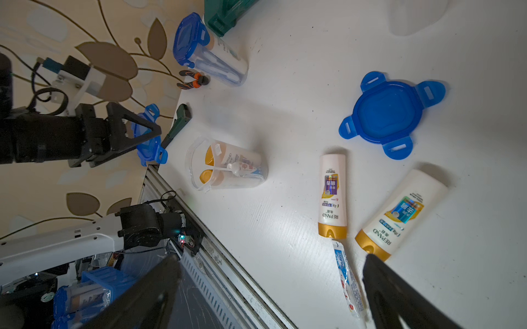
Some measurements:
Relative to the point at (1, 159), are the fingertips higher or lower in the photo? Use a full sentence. The fingertips are lower in the photo.
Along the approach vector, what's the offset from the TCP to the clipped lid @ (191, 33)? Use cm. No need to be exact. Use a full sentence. The forward offset of the clipped lid @ (191, 33) from the gripper's fingertips along the gripper's pointing direction is 34cm.
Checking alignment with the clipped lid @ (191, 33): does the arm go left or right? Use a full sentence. To grasp the clipped lid @ (191, 33), the jaws have to slide left.
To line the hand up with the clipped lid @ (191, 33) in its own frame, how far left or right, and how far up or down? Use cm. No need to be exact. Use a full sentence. The alignment correction needed for the clipped lid @ (191, 33) in the tool frame is 15cm to the left and 13cm up.
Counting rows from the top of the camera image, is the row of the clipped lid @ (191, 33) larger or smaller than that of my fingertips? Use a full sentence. The row number is smaller for the clipped lid @ (191, 33).
